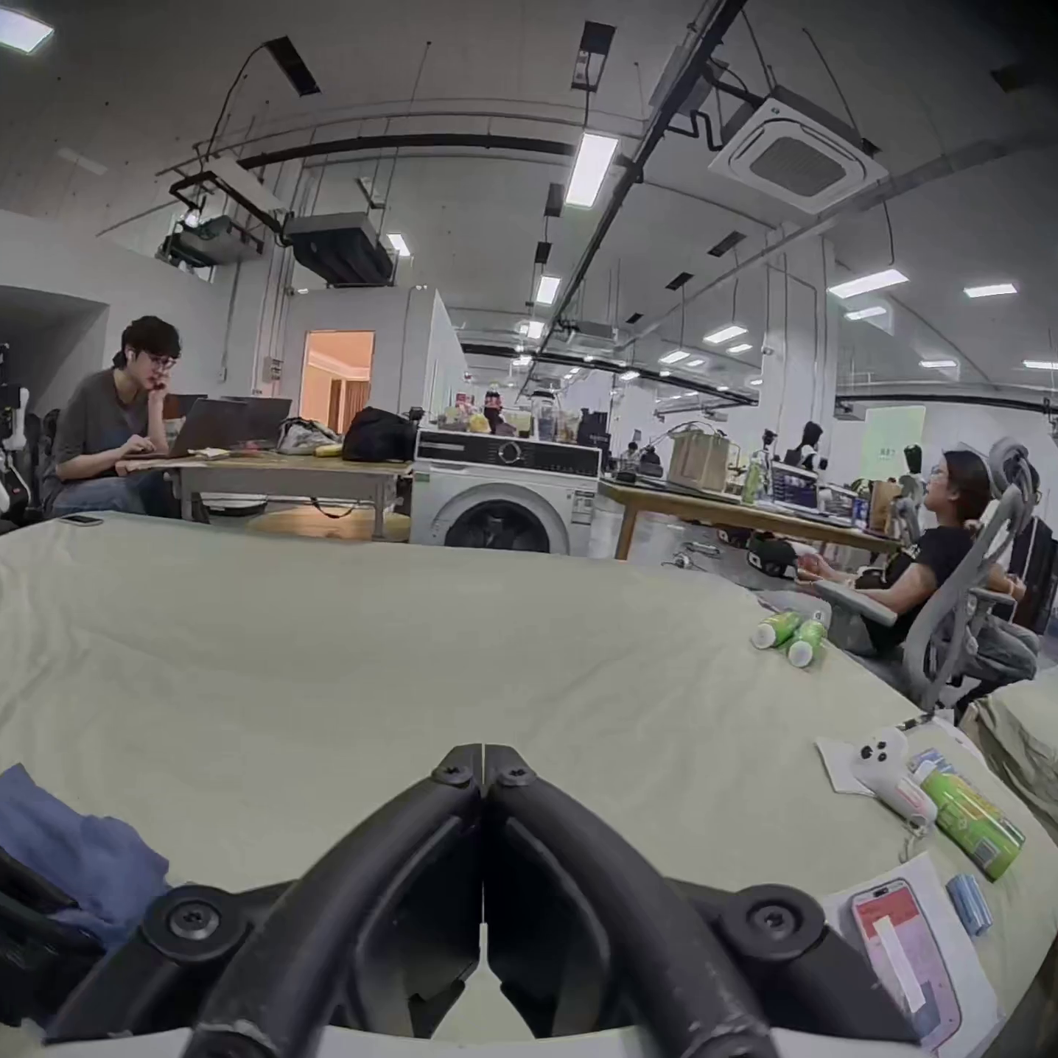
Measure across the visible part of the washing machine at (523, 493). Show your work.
True size ≈ 57.9 cm
Opposite edges: (413, 485), (594, 499)
Apparent size = √((594 − 413)² + (499 − 485)²) = 182 px
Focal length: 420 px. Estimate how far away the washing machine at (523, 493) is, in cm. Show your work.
Depth = focal length × true size / apparent size = 420 × 57.9 / 182 = 133.6 cm
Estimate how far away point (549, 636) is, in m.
0.57
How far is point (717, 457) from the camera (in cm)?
123.4
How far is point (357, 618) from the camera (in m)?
0.56
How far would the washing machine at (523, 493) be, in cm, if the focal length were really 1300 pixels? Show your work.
Depth = focal length × true size / apparent size = 1300 × 57.9 / 182 = 413.6 cm
